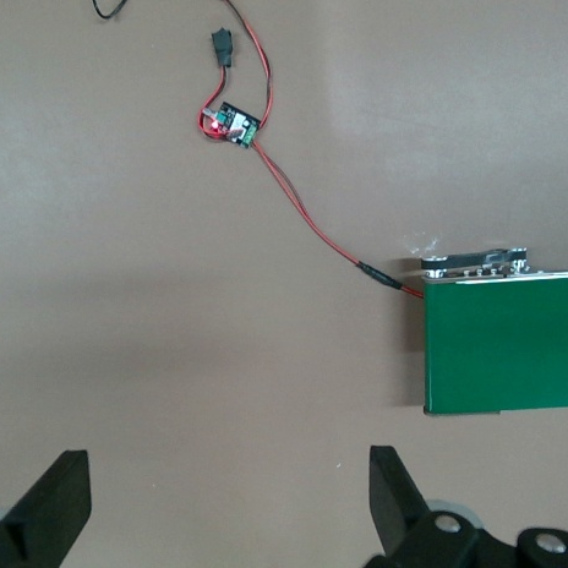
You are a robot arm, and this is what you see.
Operator: How far ahead of your fingertips is the small circuit board located at (234, 125), counting only the way the gripper faces?
Robot: 39.4 cm
